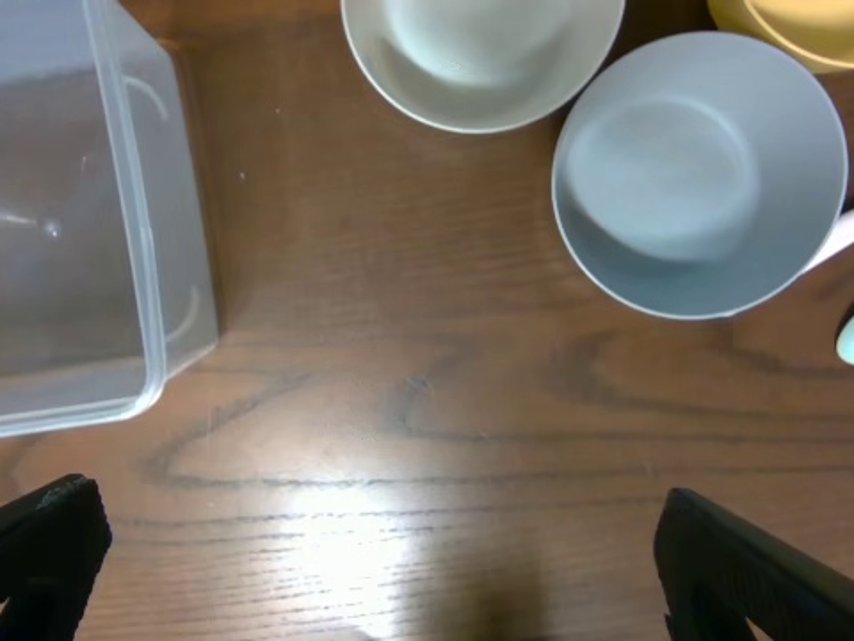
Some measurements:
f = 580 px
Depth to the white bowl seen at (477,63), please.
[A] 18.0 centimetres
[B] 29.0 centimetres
B
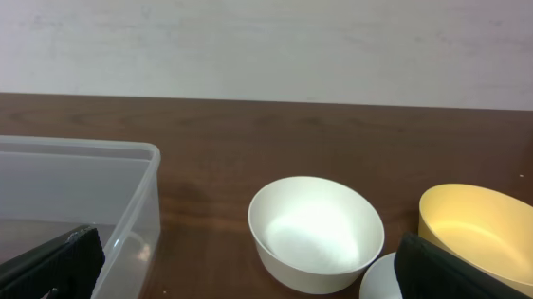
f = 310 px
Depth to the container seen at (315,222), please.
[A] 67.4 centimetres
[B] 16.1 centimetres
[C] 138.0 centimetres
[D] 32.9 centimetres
D
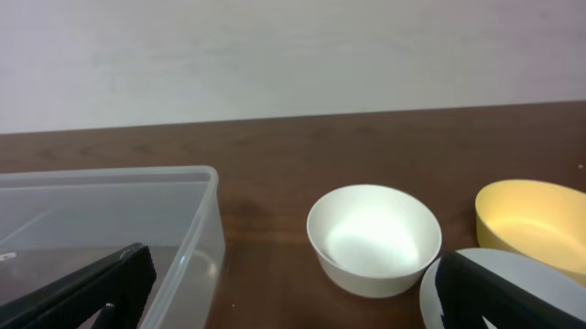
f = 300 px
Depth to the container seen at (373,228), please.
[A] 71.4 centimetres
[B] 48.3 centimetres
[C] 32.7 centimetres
C
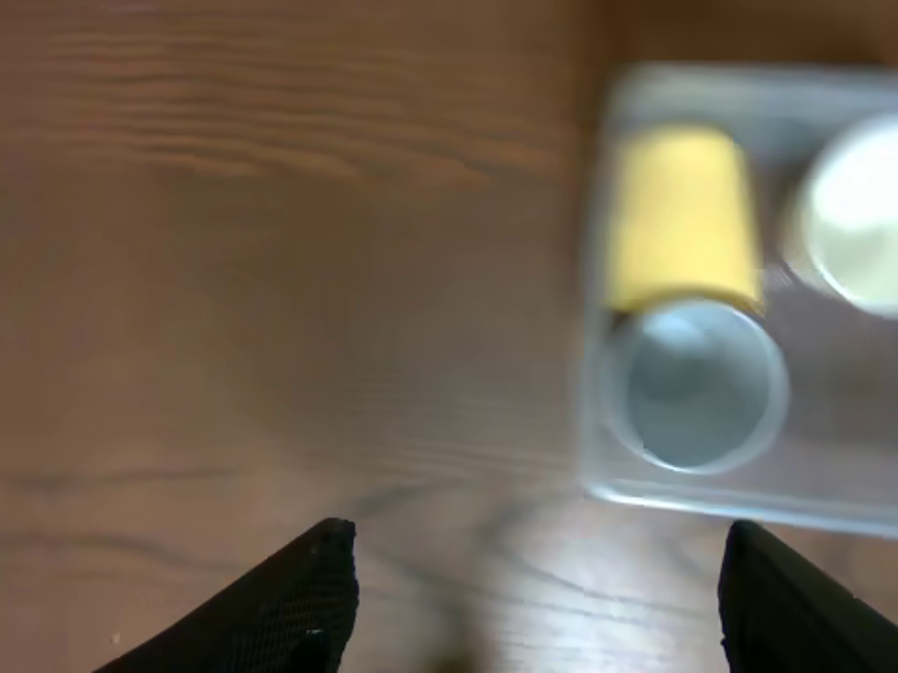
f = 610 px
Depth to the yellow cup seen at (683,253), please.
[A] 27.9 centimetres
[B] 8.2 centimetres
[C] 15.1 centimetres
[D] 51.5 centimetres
A
